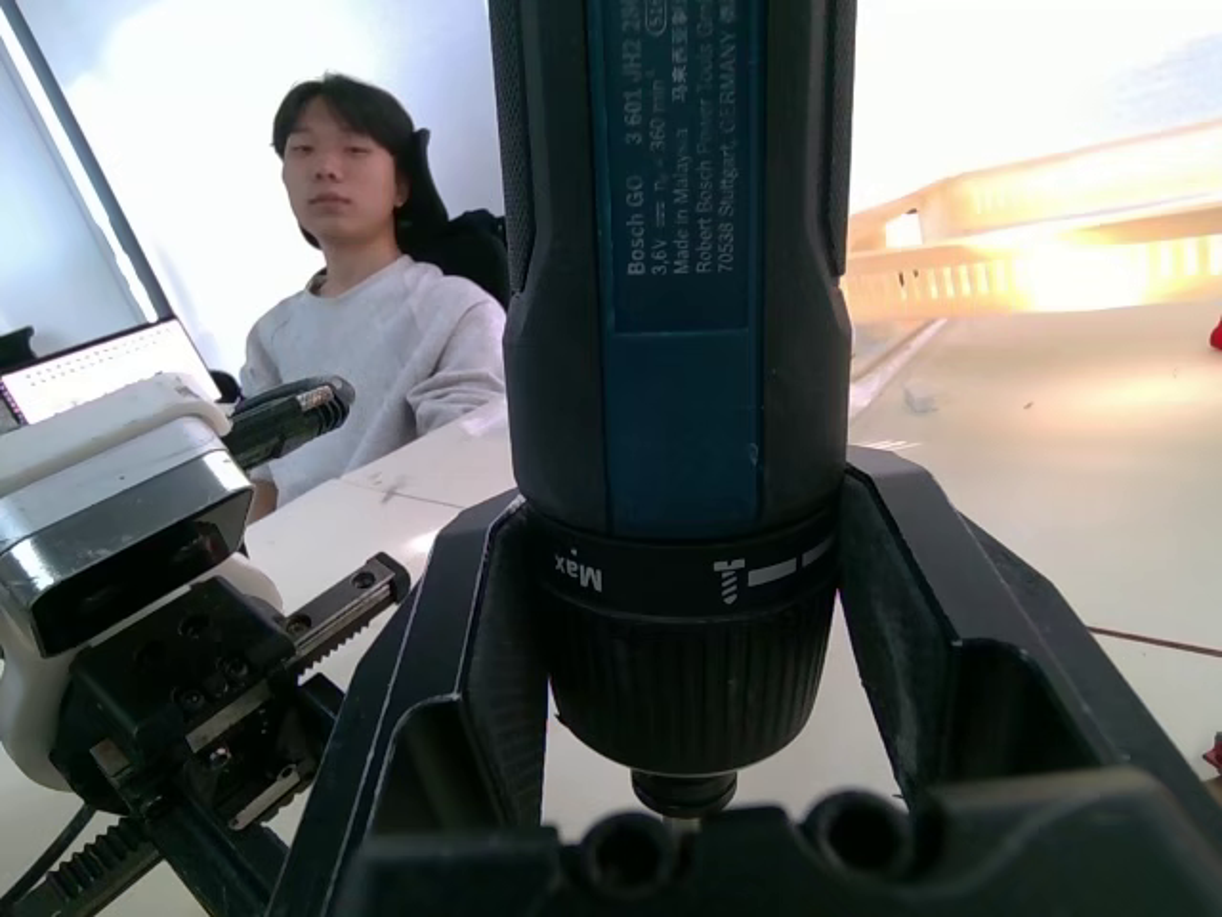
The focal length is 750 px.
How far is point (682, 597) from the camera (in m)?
0.075
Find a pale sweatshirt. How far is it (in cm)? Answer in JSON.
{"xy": [413, 333], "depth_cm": 94.0}
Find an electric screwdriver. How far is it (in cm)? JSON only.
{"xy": [676, 128], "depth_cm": 6.2}
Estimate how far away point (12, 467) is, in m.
0.114
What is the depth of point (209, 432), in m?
0.132
